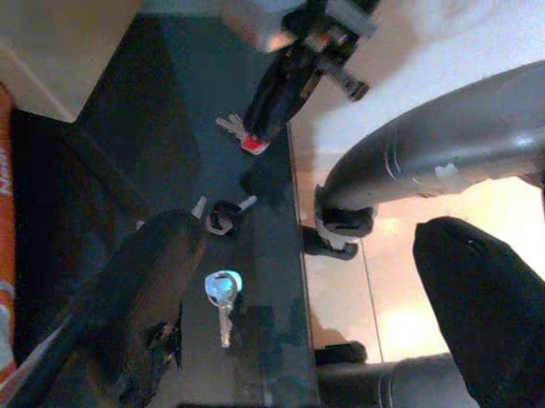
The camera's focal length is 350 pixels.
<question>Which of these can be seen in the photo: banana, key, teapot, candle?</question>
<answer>Key</answer>
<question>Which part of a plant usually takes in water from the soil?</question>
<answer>The roots</answer>
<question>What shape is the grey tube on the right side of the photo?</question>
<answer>It is a long, curved cylinder.</answer>
<question>The silver key at pixel (223, 298): less than 0.2 metres from camera? (Y/N)</question>
<answer>N.</answer>
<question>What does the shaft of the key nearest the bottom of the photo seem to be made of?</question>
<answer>Metal</answer>
<question>In this picture, how far from the camera is point (301, 354), in meters? Just the number.</question>
<answer>0.260</answer>
<question>Let me know the depth of point (71, 192). (Unit: meters) Just the number.</question>
<answer>0.278</answer>
<question>Estimate how far from the lens point (48, 112) is. (Unit: meters) Just the number.</question>
<answer>0.288</answer>
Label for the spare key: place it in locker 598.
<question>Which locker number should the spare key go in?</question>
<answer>The spare key should go in locker 598.</answer>
